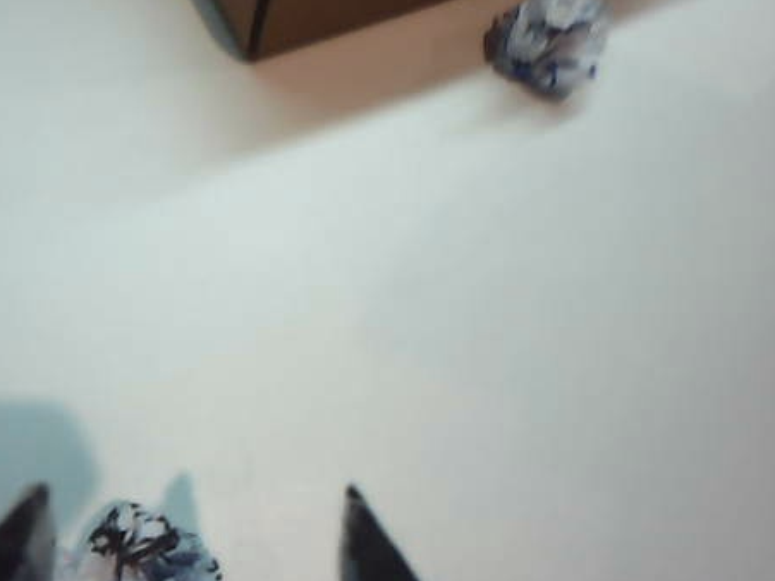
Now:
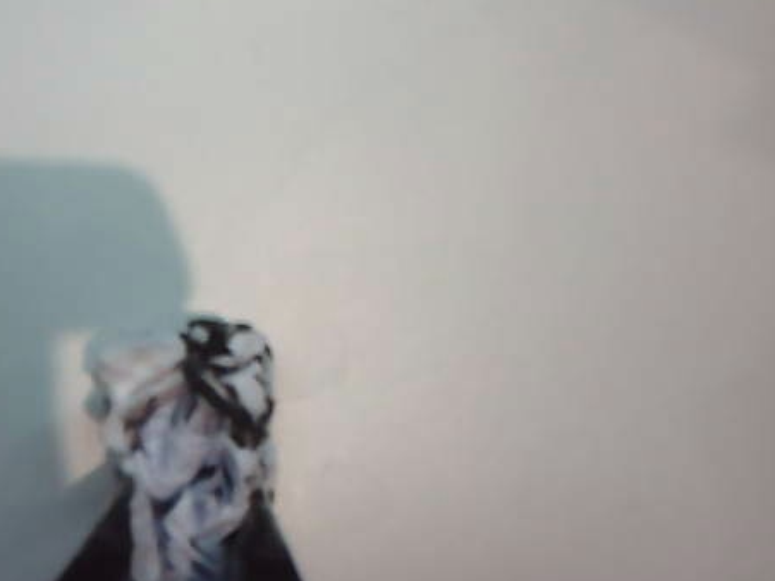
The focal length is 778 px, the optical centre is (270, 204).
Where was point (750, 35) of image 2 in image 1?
[506, 277]
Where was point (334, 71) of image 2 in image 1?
[247, 299]
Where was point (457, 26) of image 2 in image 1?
[322, 272]
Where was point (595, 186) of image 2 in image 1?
[408, 370]
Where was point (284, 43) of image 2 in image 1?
[217, 283]
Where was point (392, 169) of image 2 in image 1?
[281, 358]
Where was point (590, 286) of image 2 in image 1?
[405, 433]
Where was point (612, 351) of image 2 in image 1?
[419, 476]
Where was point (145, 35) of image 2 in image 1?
[136, 278]
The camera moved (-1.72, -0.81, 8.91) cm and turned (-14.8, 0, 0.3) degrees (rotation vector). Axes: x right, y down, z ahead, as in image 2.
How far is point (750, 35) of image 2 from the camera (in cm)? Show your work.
In image 1: (506, 277)
Lens distortion: small
Corrected for the turn = (506, 277) rotated by (14.8, 0, -0.3) degrees = (508, 73)
Parallax in x = 508 − 750 = -242 px
Pixels from centre = 508 − 270 = 238 px
Depth = (focal length × move right − pixels from centre × move ahead) / parallax = (778 × (-1.72) − 238 × 8.91) / (-242) = (-1338.16 − 2120.58) / (-242) = -3458.74 / (-242) = 14.3 cm
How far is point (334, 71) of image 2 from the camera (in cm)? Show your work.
In image 1: (247, 299)
Lens distortion: small
Corrected for the turn = (247, 299) rotated by (14.8, 0, -0.3) degrees = (247, 97)
Parallax in x = 247 − 334 = -87 px
Pixels from centre = 247 − 270 = -23 px
Depth = (focal length × move right − pixels from centre × move ahead) / parallax = (778 × (-1.72) − (-23) × 8.91) / (-87) = (-1338.16 − (-204.93)) / (-87) = -1133.23 / (-87) = 13.0 cm
